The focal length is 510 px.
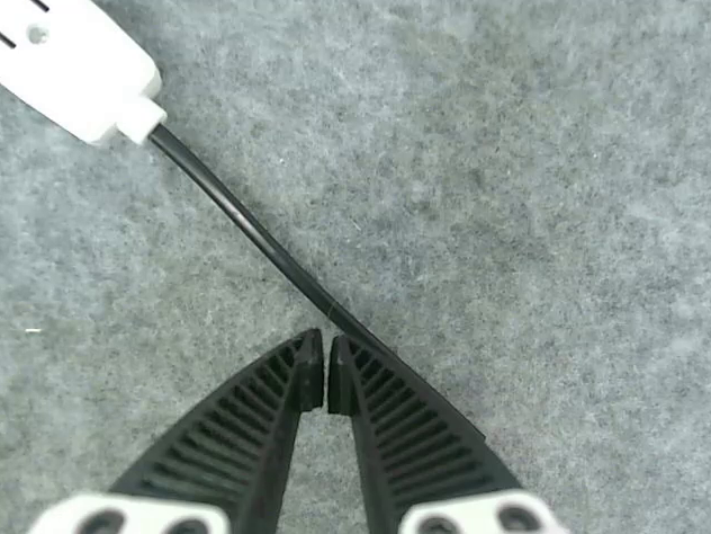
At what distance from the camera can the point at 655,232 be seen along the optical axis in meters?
0.172

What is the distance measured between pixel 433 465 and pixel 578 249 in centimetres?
10.9

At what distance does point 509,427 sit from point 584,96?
112 millimetres

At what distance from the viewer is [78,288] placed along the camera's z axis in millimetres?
145

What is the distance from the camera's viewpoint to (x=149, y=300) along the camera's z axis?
14.8cm

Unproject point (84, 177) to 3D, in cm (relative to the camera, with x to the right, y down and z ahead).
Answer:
(-7.6, -2.5, 14.6)

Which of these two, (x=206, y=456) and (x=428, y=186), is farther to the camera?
(x=428, y=186)

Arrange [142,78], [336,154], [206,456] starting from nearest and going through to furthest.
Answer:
1. [206,456]
2. [142,78]
3. [336,154]

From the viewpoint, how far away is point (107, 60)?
5.11 inches

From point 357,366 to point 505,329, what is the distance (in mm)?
65

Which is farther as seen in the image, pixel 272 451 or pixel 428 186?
pixel 428 186

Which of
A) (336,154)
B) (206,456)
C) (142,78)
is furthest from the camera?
(336,154)

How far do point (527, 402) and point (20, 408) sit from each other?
15.0 cm

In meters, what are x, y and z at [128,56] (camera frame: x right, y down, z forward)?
(-0.058, -0.054, 0.131)

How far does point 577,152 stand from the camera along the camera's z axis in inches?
6.62

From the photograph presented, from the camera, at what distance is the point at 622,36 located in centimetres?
17.1

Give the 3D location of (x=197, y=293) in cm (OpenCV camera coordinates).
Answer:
(-4.6, 0.8, 15.0)

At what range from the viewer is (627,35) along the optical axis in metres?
0.171

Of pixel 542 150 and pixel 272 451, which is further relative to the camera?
pixel 542 150

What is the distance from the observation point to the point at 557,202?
0.167m

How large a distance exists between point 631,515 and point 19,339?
0.199 metres

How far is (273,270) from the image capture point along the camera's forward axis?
15.3cm

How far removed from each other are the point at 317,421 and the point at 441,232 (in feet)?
0.230
